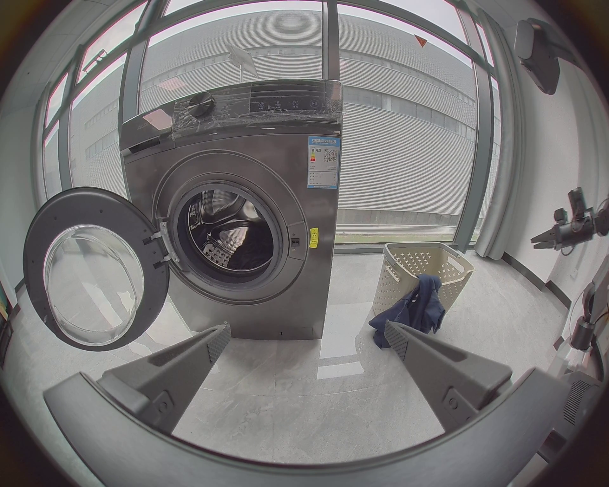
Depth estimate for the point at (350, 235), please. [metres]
Around 1.292 m.

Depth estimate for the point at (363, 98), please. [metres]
Around 0.834 m.

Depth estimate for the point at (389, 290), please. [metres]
Around 0.599 m.

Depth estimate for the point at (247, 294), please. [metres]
Around 0.491 m.

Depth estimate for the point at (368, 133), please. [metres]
Around 0.951 m.

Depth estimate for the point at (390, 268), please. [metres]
Around 0.580 m.

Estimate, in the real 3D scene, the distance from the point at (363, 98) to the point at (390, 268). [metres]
Looks like 1.089 m.

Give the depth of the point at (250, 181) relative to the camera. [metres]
0.345 m, roughly.

